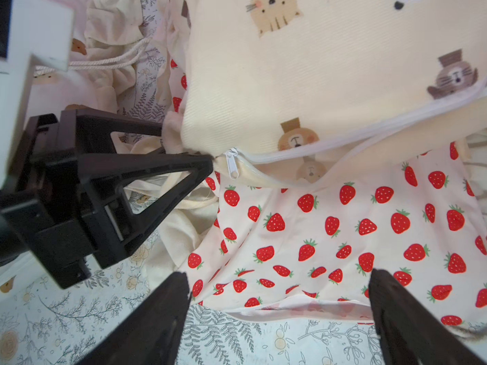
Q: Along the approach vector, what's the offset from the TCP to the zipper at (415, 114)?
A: Still 6.8 centimeters.
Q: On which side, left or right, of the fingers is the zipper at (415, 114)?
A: It's right for the zipper at (415, 114).
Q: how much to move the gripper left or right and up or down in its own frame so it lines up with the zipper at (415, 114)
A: It's 7.9 centimeters right and 4.9 centimeters up in the gripper's frame.
